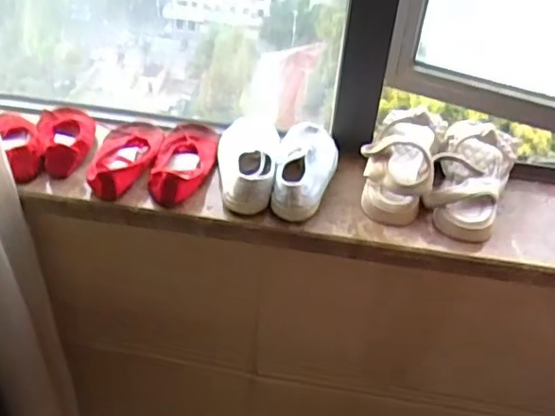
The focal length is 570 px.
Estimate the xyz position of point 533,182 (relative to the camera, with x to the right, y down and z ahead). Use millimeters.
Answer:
(352, -36, 786)

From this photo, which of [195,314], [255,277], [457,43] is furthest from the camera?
[457,43]

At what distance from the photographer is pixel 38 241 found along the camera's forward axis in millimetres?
768

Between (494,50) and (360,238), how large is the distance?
0.773 meters

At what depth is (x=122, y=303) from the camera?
2.783 ft

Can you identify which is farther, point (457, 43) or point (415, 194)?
point (457, 43)

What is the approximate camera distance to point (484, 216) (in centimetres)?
69.1

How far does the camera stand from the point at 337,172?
2.566ft

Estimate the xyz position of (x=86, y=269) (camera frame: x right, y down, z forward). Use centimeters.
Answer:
(-26.8, 8.7, 80.4)

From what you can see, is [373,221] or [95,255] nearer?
[373,221]

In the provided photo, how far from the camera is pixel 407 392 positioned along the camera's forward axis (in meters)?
0.872

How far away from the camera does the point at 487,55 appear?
48.81 inches

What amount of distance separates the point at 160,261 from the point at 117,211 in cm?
9.9

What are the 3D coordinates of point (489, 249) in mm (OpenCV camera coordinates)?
(252, 49, 681)

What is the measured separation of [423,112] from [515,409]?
1.527 ft

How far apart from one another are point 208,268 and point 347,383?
30.3 cm

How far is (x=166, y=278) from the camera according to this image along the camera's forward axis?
2.593 ft

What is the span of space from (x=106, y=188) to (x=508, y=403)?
651mm

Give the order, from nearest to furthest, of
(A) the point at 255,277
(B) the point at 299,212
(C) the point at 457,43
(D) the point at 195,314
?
(B) the point at 299,212
(A) the point at 255,277
(D) the point at 195,314
(C) the point at 457,43

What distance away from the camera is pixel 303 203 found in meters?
0.679

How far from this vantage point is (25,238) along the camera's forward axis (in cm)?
73.8

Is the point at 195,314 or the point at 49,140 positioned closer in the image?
the point at 49,140

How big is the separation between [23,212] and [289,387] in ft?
1.564
